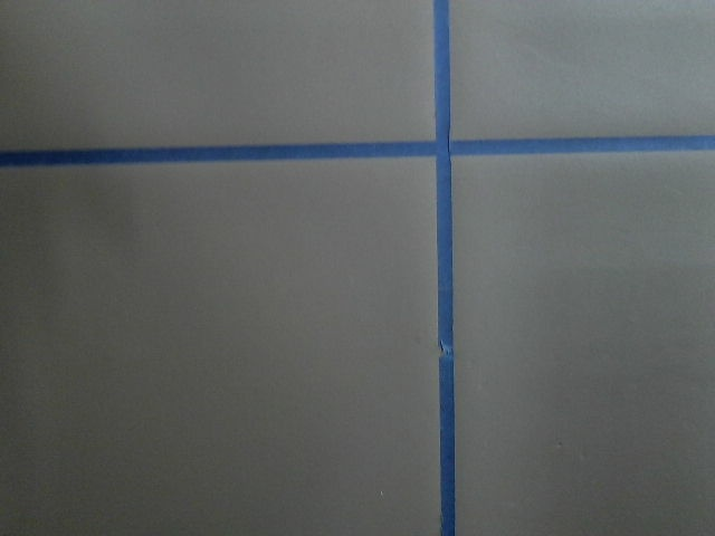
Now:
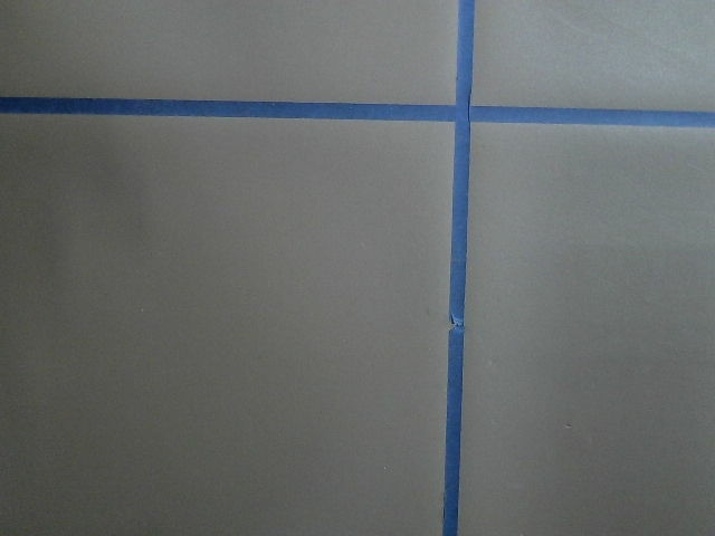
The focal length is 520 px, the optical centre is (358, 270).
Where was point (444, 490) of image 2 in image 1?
[441, 512]
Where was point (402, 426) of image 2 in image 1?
[398, 452]
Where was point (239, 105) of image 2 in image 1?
[226, 149]
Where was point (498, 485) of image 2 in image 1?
[494, 505]
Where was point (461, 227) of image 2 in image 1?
[447, 257]
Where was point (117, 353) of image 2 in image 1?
[118, 394]
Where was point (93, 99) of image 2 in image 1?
[83, 150]
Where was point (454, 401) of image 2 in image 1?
[447, 426]
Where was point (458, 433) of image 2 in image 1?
[452, 457]
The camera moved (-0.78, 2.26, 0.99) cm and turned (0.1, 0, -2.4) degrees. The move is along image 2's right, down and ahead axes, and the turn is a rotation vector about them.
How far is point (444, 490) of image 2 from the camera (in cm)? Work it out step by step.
Same point in image 1: (441, 512)
Lens distortion: small
Without the rotation = (441, 512) rotated by (-0.1, 0, 2.4) degrees = (431, 516)
Parallax in y = 516 - 490 = 26 px
Pixels from centre = 516 - 270 = 246 px
Depth = (focal length × move down - pixels from centre × move ahead) / parallax = (520 × 2.26 - 246 × 0.99) / 26 = (1175.2 - 243.54) / 26 = 931.66 / 26 = 35.8 cm
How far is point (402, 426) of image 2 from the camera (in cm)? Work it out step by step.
Same point in image 1: (398, 452)
Lens distortion: small
Without the rotation = (398, 452) rotated by (-0.1, 0, 2.4) degrees = (390, 455)
Parallax in y = 455 - 426 = 29 px
Pixels from centre = 455 - 270 = 185 px
Depth = (focal length × move down - pixels from centre × move ahead) / parallax = (520 × 2.26 - 185 × 0.99) / 29 = (1175.2 - 183.15) / 29 = 992.05 / 29 = 34.2 cm
